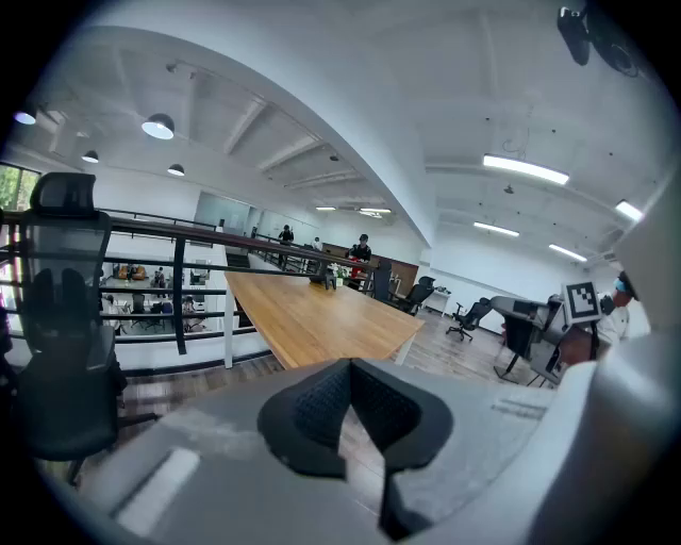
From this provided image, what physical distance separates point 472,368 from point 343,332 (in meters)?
2.637

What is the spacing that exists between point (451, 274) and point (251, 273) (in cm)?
549.9

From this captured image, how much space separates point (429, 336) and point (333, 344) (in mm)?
2977

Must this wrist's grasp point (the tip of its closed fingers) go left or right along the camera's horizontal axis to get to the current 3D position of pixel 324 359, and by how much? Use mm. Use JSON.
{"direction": "left", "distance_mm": 69}

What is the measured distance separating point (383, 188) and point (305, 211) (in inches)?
225.73

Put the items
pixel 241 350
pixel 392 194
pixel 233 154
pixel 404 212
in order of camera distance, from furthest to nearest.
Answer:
pixel 233 154
pixel 404 212
pixel 392 194
pixel 241 350

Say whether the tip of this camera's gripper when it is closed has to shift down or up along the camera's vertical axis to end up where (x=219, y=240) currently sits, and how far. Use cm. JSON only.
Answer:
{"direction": "up", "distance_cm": 28.9}

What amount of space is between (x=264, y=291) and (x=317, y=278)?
1.784 ft

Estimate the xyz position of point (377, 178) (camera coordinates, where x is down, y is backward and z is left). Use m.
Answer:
(-1.271, -1.905, -0.420)

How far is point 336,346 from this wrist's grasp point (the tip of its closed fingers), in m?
0.444

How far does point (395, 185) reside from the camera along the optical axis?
2.219 m

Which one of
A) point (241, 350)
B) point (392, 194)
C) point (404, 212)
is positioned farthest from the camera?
point (404, 212)

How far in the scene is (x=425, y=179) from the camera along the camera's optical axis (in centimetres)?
303.6

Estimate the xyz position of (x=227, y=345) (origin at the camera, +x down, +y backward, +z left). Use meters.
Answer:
(0.510, -0.952, 0.851)

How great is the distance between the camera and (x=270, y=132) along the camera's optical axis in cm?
309.9

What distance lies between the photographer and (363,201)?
5.676 m

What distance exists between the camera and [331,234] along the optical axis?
23.712 feet

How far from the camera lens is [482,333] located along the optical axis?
3.677 m

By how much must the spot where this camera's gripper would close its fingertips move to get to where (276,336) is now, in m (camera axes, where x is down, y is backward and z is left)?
(0.140, -0.349, 0.223)

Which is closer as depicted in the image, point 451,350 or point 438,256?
point 451,350

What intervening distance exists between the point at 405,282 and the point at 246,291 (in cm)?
555.8

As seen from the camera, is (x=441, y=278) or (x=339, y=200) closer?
(x=441, y=278)

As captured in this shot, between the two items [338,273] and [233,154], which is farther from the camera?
[233,154]

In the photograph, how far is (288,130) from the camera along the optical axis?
298.0cm

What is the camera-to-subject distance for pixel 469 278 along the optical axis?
4.331m

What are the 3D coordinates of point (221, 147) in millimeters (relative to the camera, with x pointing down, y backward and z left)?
(-4234, -3692, 4088)

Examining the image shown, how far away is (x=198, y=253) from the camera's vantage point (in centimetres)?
459.9
